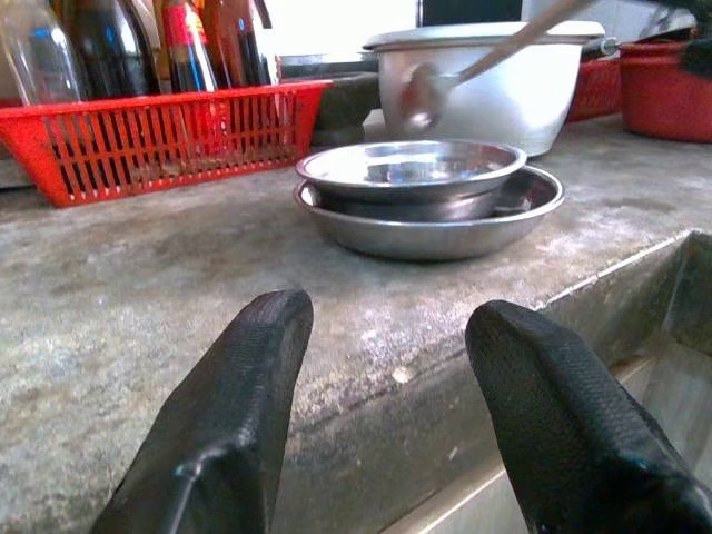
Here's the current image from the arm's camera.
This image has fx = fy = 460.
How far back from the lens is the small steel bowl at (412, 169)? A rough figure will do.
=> 328 mm
